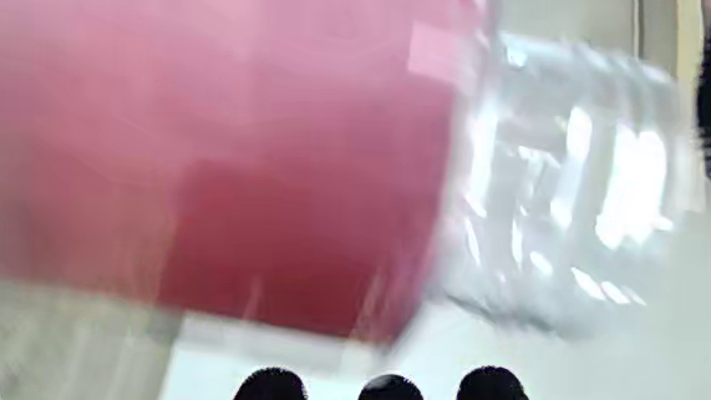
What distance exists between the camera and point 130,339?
15.19 inches

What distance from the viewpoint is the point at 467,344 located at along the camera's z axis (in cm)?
54.8

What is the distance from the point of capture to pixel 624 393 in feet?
1.751

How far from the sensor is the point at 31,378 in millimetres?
247

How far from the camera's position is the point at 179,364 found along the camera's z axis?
527 millimetres

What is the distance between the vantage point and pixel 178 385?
521mm

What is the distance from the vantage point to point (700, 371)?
0.542m

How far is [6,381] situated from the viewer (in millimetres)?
229
